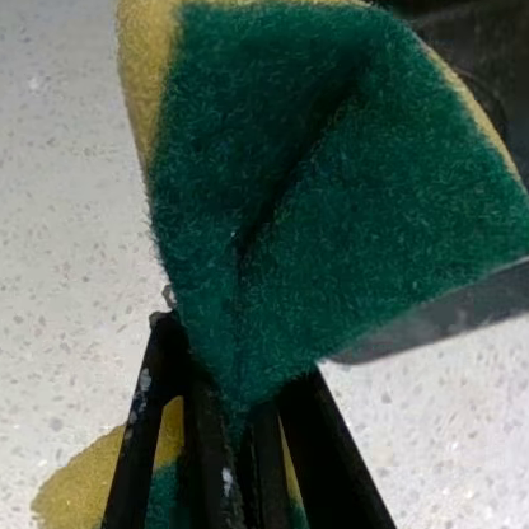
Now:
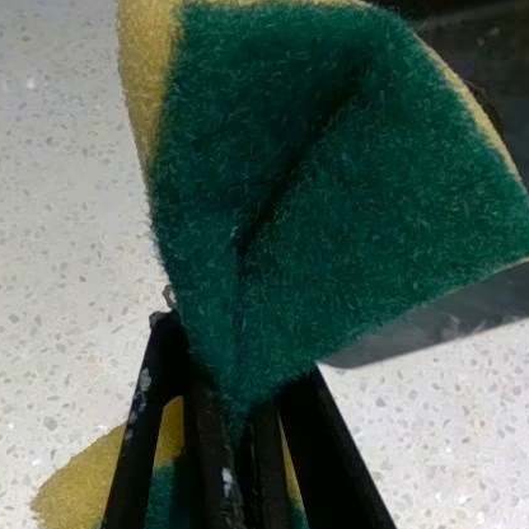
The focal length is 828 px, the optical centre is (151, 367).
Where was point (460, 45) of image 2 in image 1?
[465, 37]
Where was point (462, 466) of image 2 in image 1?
[469, 461]
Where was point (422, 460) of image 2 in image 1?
[429, 456]
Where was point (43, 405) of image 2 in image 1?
[48, 405]
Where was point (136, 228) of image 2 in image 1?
[138, 227]
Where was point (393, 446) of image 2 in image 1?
[399, 442]
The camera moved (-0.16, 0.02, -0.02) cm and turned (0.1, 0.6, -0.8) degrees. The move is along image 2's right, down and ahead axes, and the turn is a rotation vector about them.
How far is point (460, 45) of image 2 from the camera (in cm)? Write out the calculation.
In image 1: (465, 37)
Lens distortion: small
Corrected for the turn = (465, 37) rotated by (-0.1, -0.6, 0.8) degrees = (459, 44)
Shift in x = 459 − 460 = -1 px, too small to triangulate
Depth by eye ≈ 73.7 cm
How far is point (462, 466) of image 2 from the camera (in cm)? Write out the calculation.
In image 1: (469, 461)
Lens distortion: small
Corrected for the turn = (469, 461) rotated by (-0.1, -0.6, 0.8) degrees = (458, 466)
Shift in x = 458 − 462 = -4 px, too small to triangulate
Depth by eye ≈ 32.2 cm
